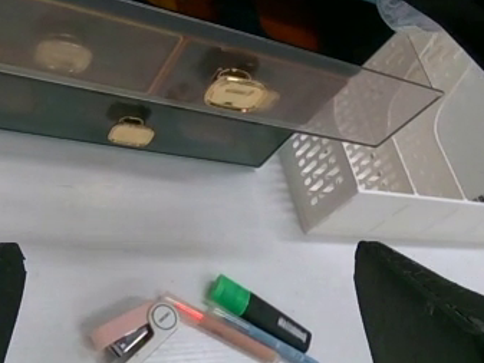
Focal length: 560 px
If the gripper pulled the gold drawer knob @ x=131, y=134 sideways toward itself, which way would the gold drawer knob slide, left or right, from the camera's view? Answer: Right
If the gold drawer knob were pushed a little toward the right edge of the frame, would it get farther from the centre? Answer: No
